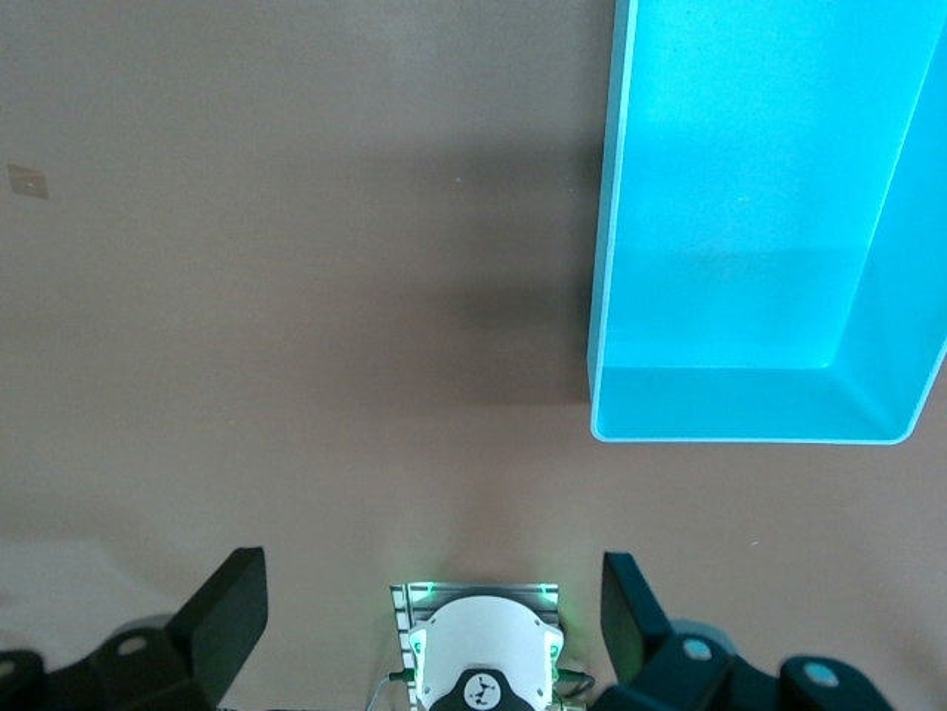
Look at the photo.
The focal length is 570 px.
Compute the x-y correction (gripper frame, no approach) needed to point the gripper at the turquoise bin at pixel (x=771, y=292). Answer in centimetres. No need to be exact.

right 26 cm, up 8 cm

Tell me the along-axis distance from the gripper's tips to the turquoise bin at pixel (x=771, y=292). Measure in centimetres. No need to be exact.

approx. 33 cm

